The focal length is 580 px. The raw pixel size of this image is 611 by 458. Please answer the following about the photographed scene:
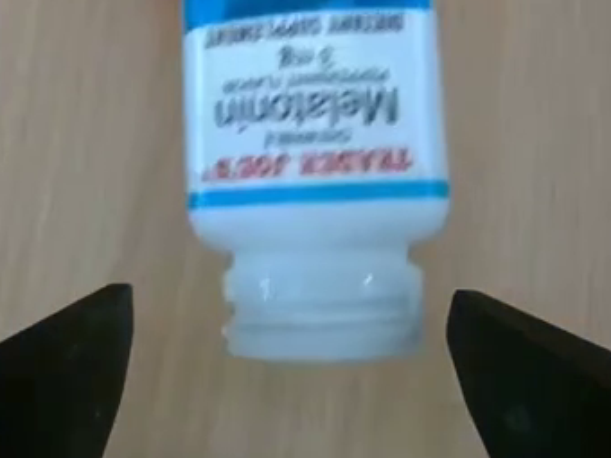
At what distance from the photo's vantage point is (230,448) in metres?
0.151

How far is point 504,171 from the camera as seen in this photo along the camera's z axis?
0.150m

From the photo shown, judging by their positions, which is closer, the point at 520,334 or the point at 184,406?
the point at 520,334

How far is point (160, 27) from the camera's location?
0.159 metres

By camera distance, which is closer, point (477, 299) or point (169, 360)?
point (477, 299)

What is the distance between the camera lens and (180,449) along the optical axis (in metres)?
0.152

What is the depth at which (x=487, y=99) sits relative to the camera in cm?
15.2

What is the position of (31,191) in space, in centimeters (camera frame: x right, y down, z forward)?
(-7.7, -1.1, 15.6)

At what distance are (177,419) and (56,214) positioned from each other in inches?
2.55

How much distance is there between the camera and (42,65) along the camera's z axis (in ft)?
0.521

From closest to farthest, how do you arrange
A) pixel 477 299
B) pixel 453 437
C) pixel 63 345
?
pixel 63 345
pixel 477 299
pixel 453 437

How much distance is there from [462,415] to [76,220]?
0.367 ft

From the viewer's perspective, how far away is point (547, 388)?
0.082 m

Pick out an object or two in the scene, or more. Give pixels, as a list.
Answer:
- blue label [317, 99]

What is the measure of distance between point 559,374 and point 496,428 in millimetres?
21

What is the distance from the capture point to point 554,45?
0.497ft

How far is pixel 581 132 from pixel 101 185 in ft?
0.407

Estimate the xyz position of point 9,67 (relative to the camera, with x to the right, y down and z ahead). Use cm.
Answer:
(-8.6, -4.7, 15.9)
